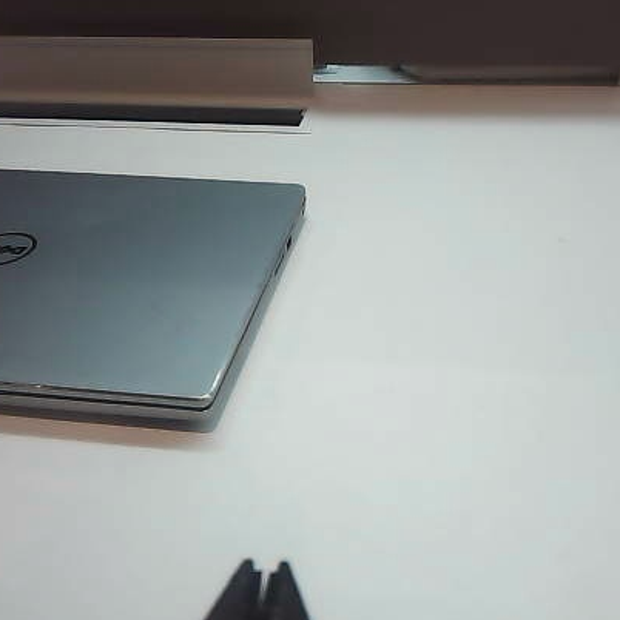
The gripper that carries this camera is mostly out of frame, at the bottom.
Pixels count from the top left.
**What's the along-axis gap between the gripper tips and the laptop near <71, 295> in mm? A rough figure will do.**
Approx. 257 millimeters

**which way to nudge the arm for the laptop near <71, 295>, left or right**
Left

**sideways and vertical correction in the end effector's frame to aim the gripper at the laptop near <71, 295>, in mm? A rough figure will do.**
Left by 134 millimeters, down by 102 millimeters

